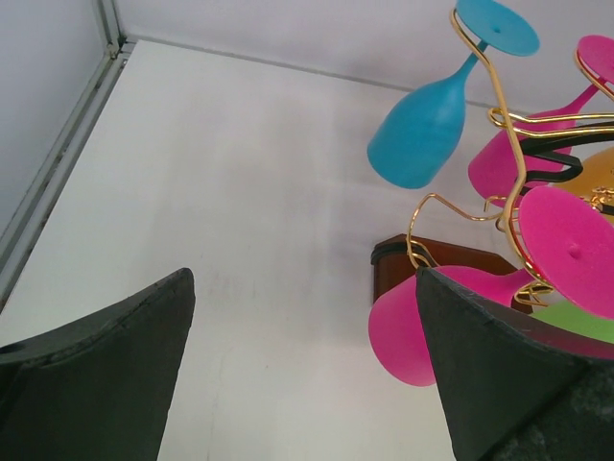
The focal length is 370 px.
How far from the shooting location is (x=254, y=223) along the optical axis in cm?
48.2

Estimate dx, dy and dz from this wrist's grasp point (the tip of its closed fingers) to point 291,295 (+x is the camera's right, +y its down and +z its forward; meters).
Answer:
(-0.020, 0.057, 0.289)

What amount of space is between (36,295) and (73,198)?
0.412ft

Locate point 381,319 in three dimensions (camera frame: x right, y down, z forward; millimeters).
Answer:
(58, 71, 301)

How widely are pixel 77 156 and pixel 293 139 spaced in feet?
0.99

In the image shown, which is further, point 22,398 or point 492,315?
point 492,315

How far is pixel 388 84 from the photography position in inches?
28.32

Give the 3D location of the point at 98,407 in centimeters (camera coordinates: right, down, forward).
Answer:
(-4.6, 3.9, 8.1)

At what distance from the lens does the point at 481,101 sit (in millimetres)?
750

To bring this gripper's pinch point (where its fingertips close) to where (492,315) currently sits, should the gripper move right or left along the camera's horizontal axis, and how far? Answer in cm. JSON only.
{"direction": "right", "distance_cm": 4.9}

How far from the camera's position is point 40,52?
474 millimetres

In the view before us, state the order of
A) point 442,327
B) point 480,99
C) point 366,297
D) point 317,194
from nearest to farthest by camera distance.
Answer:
1. point 442,327
2. point 366,297
3. point 317,194
4. point 480,99

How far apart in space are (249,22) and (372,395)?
0.61 metres

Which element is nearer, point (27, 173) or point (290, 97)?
point (27, 173)

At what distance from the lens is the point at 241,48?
679 millimetres

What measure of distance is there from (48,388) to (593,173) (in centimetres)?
53.7

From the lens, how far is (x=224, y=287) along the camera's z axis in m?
0.43

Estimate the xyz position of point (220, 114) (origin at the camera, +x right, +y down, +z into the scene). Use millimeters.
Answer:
(-139, -180, 576)

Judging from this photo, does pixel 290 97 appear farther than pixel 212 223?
Yes

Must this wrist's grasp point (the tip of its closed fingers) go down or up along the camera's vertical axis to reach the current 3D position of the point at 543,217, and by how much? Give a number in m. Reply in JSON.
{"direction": "up", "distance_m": 0.026}

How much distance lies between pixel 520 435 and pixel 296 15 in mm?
691

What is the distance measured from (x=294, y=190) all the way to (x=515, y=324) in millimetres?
448

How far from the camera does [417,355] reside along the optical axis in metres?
0.27

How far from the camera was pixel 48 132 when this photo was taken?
0.51 m

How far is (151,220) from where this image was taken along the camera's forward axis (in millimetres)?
454

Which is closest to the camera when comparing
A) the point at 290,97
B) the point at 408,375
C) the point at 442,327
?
the point at 442,327

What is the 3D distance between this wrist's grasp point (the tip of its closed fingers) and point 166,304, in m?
0.05
